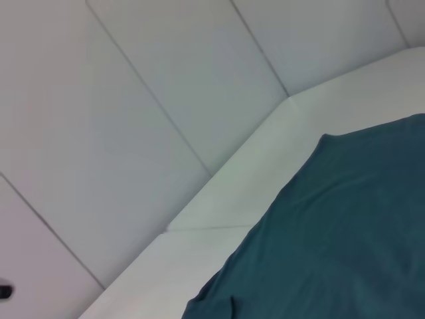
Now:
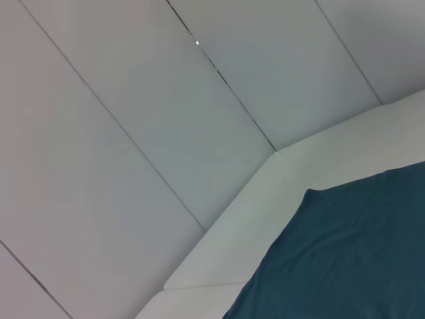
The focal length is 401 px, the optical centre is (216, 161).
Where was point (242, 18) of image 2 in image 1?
out of view
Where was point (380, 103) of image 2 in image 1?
[407, 46]
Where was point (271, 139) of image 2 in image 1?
[284, 84]
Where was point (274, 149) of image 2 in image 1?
[287, 94]
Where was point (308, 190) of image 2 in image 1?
[324, 135]
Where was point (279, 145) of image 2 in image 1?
[293, 89]
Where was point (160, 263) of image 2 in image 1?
[164, 205]
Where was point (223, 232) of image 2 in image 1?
[230, 177]
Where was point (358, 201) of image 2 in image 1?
[380, 146]
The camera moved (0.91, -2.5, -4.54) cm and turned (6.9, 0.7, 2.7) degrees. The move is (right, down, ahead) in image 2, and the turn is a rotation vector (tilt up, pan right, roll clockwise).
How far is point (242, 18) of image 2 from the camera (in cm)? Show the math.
Match in image 1: out of view, so can't triangulate
Depth by eye ~ 118.8 cm
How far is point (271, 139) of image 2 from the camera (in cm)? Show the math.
Match in image 1: (284, 84)
Lens distortion: small
With the camera's turn undone = (284, 84) rotated by (-6.9, -0.7, -2.7) degrees = (275, 130)
Disparity in y = 130 - 139 = -9 px, too small to triangulate
Depth by eye ~ 142.3 cm
